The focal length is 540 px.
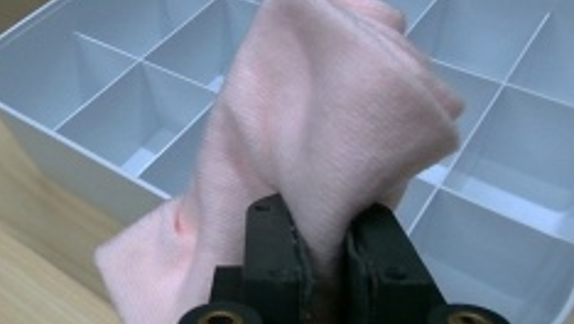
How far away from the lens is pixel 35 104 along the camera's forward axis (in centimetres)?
31.9

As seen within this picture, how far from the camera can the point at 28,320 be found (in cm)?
26.6

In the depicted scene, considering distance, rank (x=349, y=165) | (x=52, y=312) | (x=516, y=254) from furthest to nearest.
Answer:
(x=52, y=312) > (x=516, y=254) > (x=349, y=165)

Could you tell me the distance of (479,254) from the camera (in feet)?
0.791

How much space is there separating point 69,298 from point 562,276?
0.232 m

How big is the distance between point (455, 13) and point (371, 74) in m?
0.298

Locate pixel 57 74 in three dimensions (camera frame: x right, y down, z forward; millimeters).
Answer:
(-142, -53, 328)

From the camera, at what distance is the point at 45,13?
308 mm

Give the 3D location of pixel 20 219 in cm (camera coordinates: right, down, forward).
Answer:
(-15.9, 3.4, 31.0)

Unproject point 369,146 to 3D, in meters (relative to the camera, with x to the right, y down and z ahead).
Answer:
(0.012, -0.002, 0.082)

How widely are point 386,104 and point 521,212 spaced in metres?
0.248

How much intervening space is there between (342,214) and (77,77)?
11.89 inches

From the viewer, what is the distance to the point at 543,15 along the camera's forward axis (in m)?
0.319

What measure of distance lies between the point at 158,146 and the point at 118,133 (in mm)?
29

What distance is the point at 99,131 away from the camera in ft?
1.001

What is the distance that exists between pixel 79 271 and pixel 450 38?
0.894ft

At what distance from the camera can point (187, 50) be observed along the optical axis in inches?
13.60

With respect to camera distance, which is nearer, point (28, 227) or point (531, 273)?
point (531, 273)

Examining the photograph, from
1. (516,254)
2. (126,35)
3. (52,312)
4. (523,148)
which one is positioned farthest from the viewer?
(126,35)

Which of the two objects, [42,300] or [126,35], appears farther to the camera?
[126,35]

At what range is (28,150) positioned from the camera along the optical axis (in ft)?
0.980

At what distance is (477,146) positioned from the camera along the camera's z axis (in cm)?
28.9

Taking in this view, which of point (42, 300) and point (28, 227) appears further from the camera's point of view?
point (28, 227)
